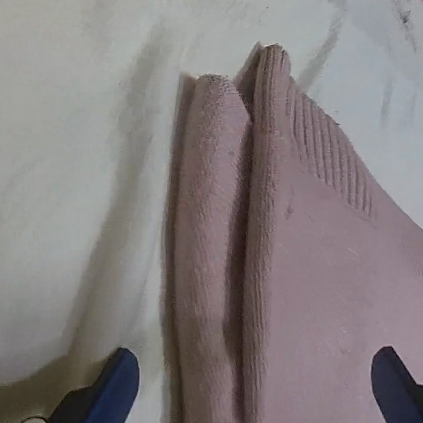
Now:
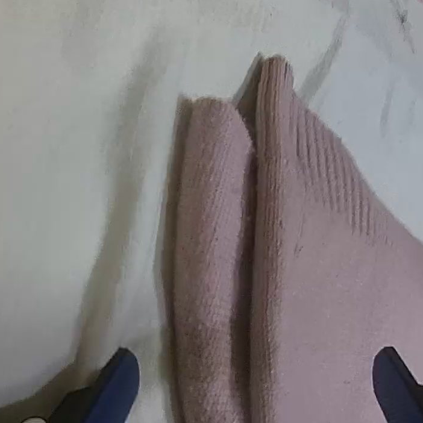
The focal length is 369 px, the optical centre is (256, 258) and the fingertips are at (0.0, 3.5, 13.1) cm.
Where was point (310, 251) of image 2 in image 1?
[302, 213]
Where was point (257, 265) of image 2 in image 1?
[251, 219]
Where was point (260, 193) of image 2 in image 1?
[255, 159]
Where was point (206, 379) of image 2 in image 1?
[201, 321]
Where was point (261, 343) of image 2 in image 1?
[254, 290]
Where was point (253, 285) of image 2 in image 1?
[247, 236]
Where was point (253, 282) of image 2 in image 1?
[247, 234]
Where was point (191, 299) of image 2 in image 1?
[189, 245]
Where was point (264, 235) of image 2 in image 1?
[257, 194]
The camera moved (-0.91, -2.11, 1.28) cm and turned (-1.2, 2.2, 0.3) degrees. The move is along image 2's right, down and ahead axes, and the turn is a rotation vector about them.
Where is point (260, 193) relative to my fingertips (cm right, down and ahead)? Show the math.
Match in image 1: (255, 159)
Lens distortion: small
Corrected for the turn = (255, 159) rotated by (1.2, -2.2, -0.3) degrees = (240, 151)
Disparity in y = 151 - 193 = -42 px
Pixels from centre = 151 - 258 = -107 px
Depth = (focal length * move down - pixels from centre * move ahead) / disparity = (369 * (-2.11) - (-107) * 1.28) / (-42) = (-778.59 - (-136.96)) / (-42) = -641.63 / (-42) = 15.3 cm
Right of the camera = (x - centre x) * depth / focal length = (260 - 256) * 15.3 / 369 = 0.2 cm
Down from the camera = (y - centre y) * depth / focal length = (193 - 258) * 15.3 / 369 = -2.7 cm
Offset = (right, down, depth) - fingertips = (0.2, -2.7, 15.3) - (0.0, 3.5, 13.1) = (0.2, -6.2, 2.2) cm
Between the fingers? no
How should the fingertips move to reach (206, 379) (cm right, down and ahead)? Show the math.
Match in image 1: (201, 321)
Lens distortion: small
Corrected for the turn = (201, 321) rotated by (1.2, -2.2, -0.3) degrees = (187, 314)
Disparity in y = 314 - 379 = -65 px
Pixels from centre = 314 - 258 = 56 px
Depth = (focal length * move down - pixels from centre * move ahead) / disparity = (369 * (-2.11) - 56 * 1.28) / (-65) = (-778.59 - 71.68) / (-65) = -850.27 / (-65) = 13.1 cm
Right of the camera: about -1.9 cm
Down from the camera: about 4.5 cm
Offset = (right, down, depth) - fingertips = (-1.9, 4.5, 13.1) - (0.0, 3.5, 13.1) = (-1.9, 1.0, 0.0) cm
Between the fingers? yes
